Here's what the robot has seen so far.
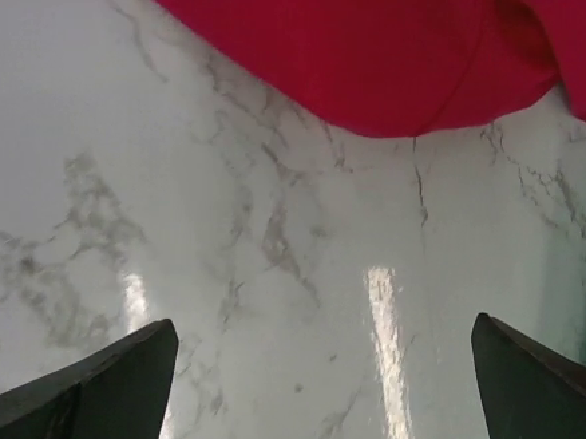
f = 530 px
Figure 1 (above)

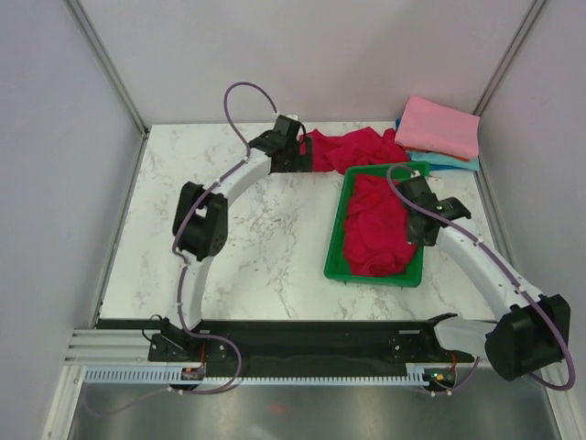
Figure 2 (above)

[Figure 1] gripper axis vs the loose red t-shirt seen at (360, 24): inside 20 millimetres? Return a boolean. false
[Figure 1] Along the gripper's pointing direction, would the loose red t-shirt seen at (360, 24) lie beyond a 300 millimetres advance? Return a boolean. false
